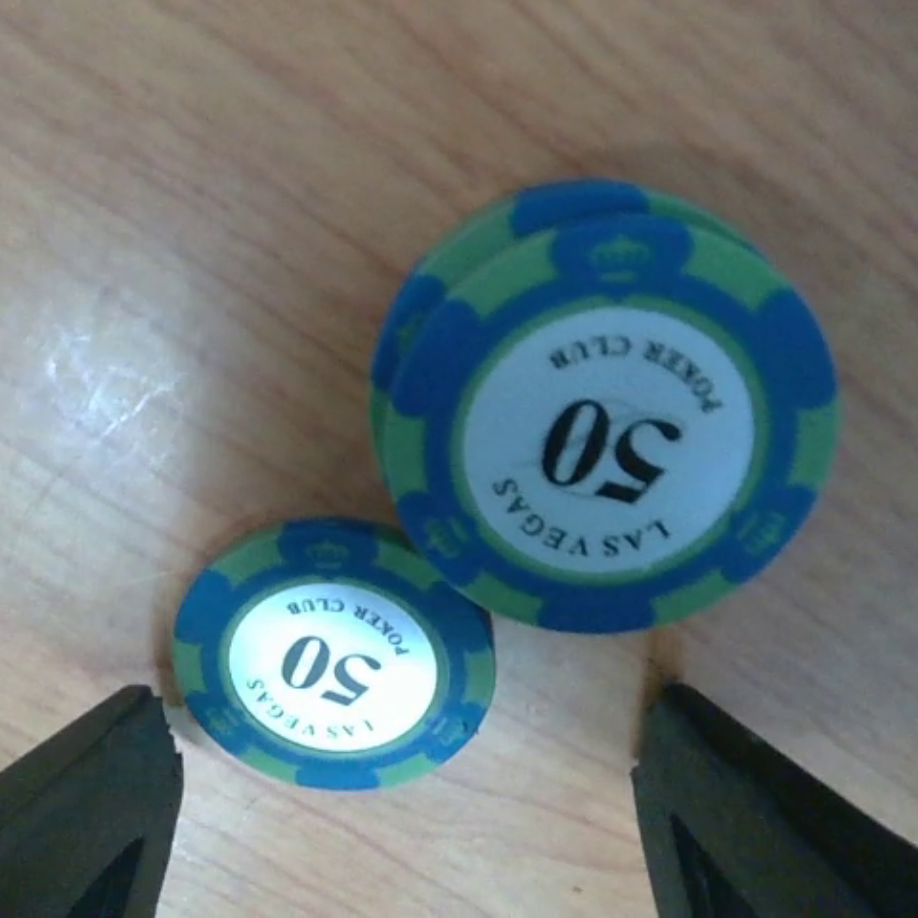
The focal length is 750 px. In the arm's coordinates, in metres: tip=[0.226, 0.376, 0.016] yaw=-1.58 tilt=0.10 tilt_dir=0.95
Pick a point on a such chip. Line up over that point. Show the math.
Such chip: pixel (333, 664)
Going straight down, the gripper lands at: (405, 723)
Error right in the image ≈ -0.009 m
Error up in the image ≈ 0.010 m
Image right, in the arm's axes = (cos(yaw), sin(yaw)) = (cos(-1.58), sin(-1.58)) = (-0.009, -1.000)
Image up, in the arm's axes = (-sin(yaw), cos(yaw)) = (1.000, -0.009)
Move = error right × image right + error up × image up = -0.009 × (-0.009, -1.000) + 0.010 × (1.000, -0.009) = (0.010, 0.009) m
New position = tip + move = (0.226, 0.376) + (0.010, 0.009) = (0.236, 0.385) m
Length of the move = √(0.010² + 0.009²) = 0.013 m
Already lined up (within 0.02 m)? 0.013 < 0.02, so yes
